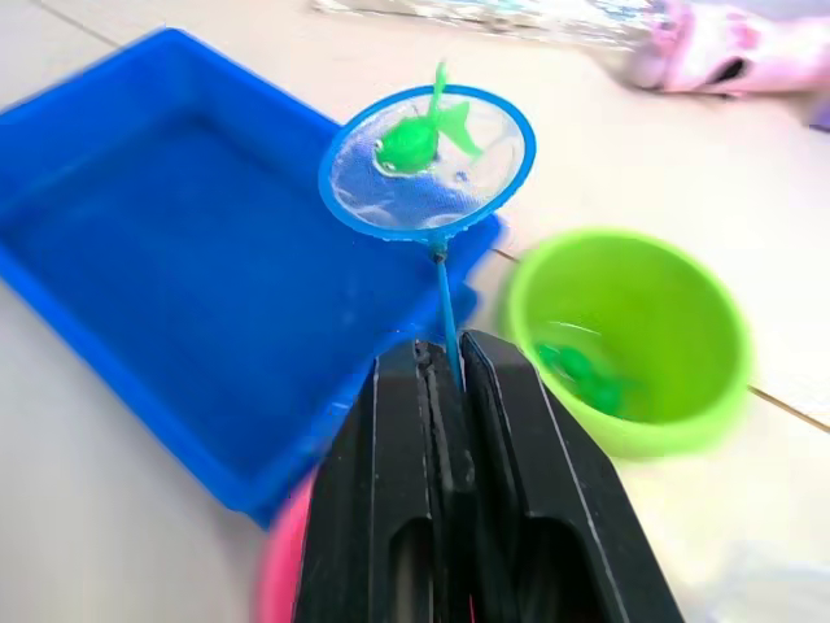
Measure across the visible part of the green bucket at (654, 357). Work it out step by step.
Real span: about 11.4 cm
Edges: (551, 240), (721, 434)
Span in pixels = sqrt((721 - 551)^2 + (434 - 240)^2) = 258 px
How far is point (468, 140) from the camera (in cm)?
18.0
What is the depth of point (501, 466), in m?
0.06
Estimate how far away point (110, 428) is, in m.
0.27
